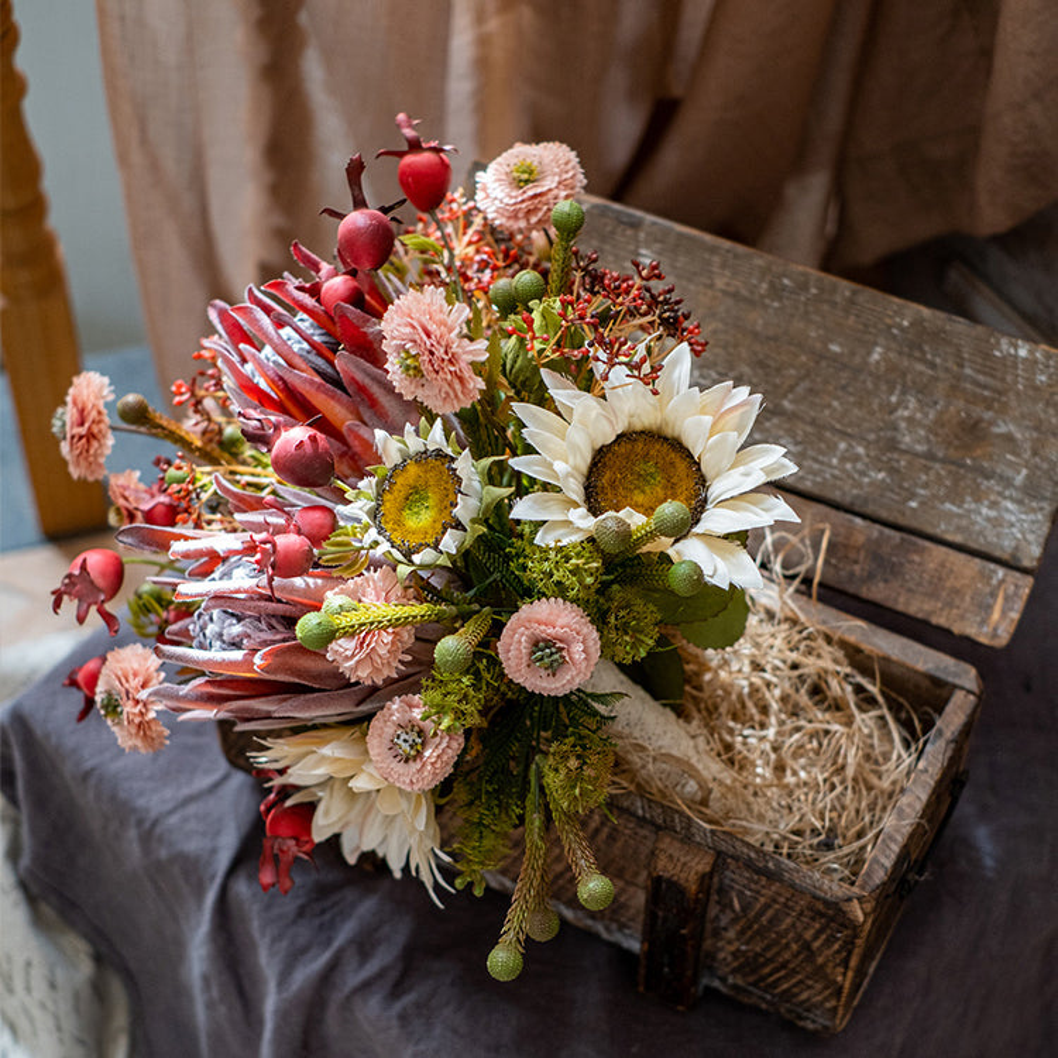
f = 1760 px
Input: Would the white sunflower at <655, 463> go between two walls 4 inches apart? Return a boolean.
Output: false
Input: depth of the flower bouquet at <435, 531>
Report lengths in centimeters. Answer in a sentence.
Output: From the lens, the flower bouquet at <435, 531> is about 77.7 centimeters away.
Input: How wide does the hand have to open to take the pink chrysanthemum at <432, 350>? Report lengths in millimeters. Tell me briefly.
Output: In reality, the pink chrysanthemum at <432, 350> is 45 millimeters wide.
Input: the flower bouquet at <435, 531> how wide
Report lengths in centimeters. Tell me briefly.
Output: Width-wise, the flower bouquet at <435, 531> comes in at 34.9 centimeters.
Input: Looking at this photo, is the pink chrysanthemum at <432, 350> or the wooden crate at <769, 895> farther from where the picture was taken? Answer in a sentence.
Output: Of the two, the pink chrysanthemum at <432, 350> and the wooden crate at <769, 895>, the farther is the wooden crate.
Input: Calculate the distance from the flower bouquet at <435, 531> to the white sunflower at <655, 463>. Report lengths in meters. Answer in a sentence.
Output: The segment joining the flower bouquet at <435, 531> and the white sunflower at <655, 463> has a length of 0.106 meters.
